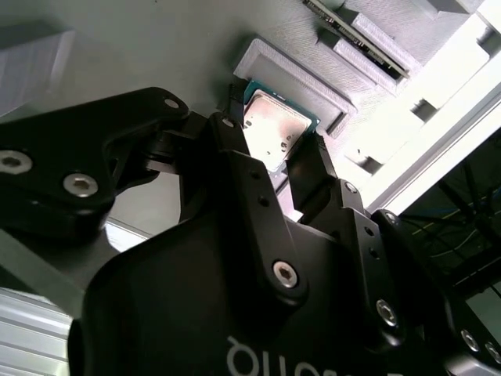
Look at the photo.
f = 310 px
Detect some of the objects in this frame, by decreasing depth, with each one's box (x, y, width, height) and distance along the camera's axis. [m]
- gray plastic slot holder: [234, 38, 123, 100], 0.133 m
- gray metal block: [0, 22, 74, 94], 0.119 m

